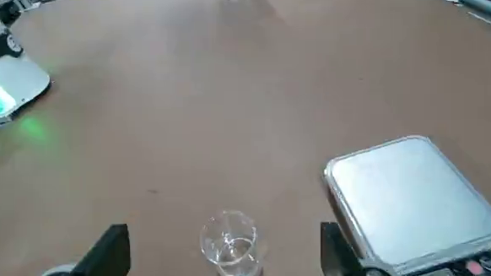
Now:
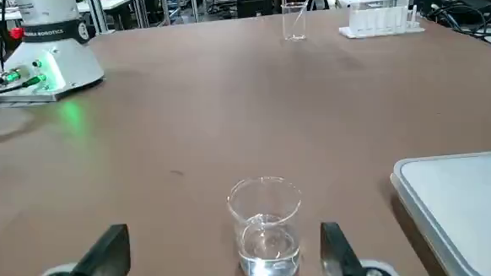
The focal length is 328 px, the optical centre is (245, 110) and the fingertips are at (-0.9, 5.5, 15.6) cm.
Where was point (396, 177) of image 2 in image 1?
[328, 176]
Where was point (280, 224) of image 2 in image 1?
[245, 238]
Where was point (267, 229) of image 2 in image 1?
[236, 241]
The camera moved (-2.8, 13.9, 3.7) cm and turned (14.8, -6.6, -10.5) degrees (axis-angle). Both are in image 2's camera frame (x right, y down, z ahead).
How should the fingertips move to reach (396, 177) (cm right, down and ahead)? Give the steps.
In image 1: (328, 176)
Lens distortion: small
With the camera's turn undone = (328, 176) rotated by (-14.8, 6.6, 10.5) degrees = (356, 296)
Parallax in y = 296 - 177 = 119 px
Pixels from centre = 296 - 110 = 186 px
Depth = (focal length * move down - pixels from centre * move ahead) / parallax = (328 * 13.9 - 186 * 3.7) / 119 = (4559.2 - 688.2) / 119 = 3871 / 119 = 32.5 cm
Right of the camera = (x - centre x) * depth / focal length = (396 - 245) * 32.5 / 328 = 15.0 cm
Down from the camera = (y - centre y) * depth / focal length = (177 - 110) * 32.5 / 328 = 6.6 cm
From the fingertips = (right, down, depth) - fingertips = (15.0, 6.6, 32.5) - (-0.9, 5.5, 15.6) = (15.9, 1.1, 16.9) cm
Is that point where the fingertips would close? no
